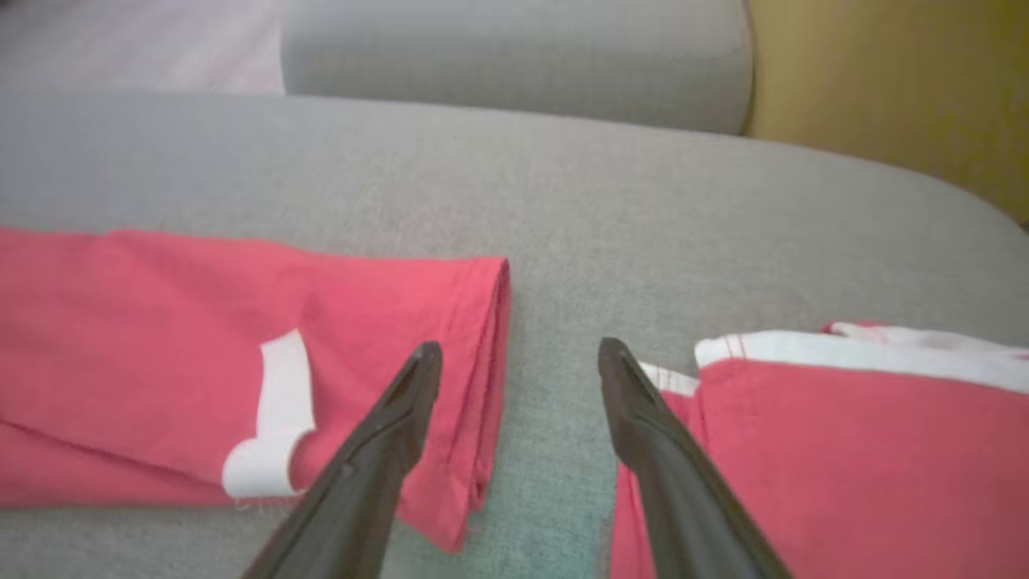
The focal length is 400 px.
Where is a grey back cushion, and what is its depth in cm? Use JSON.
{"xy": [515, 47], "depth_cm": 40.8}
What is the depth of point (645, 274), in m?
0.200
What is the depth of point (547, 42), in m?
0.404
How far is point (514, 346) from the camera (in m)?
0.178
